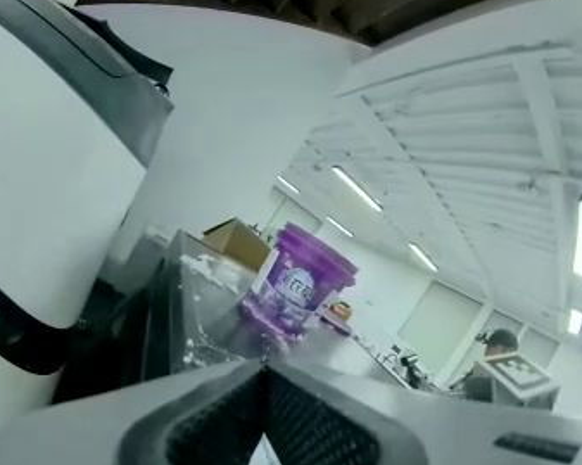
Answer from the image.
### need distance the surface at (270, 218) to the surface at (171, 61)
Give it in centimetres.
About 538.3 cm.

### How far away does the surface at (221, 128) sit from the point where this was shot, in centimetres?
About 141.3 cm.

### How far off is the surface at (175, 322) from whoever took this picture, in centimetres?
About 26.8 cm.

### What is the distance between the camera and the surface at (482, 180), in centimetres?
About 238.1 cm.

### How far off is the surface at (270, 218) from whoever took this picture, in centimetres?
About 651.7 cm.

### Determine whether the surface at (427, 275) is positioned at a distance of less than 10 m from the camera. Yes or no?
Yes.

